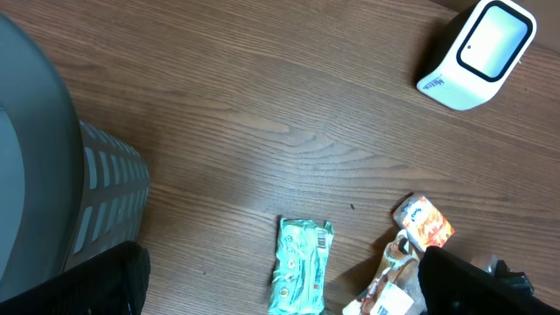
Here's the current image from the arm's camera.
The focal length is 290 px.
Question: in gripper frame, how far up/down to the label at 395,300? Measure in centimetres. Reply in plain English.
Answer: In the gripper's own frame, the vertical correction needed to align with the label at 395,300 is 25.0 centimetres down.

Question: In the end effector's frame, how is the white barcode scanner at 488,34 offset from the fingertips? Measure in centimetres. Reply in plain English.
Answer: The hand-frame displacement from the fingertips to the white barcode scanner at 488,34 is 26.4 centimetres to the right, 5.6 centimetres up and 32.1 centimetres forward.

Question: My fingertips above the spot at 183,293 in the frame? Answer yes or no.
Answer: Yes.

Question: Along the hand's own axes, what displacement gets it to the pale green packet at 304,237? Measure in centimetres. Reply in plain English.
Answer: The fingertips will meet the pale green packet at 304,237 after a gripper-frame move of 3.0 centimetres to the right, 18.2 centimetres down and 21.6 centimetres forward.

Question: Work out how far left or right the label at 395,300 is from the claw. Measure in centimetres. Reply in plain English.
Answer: Relative to the jaws, the side-to-side position of the label at 395,300 is 14.7 centimetres to the right.

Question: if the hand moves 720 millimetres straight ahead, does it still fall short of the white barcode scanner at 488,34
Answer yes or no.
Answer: no

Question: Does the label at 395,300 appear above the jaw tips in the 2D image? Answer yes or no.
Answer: No.

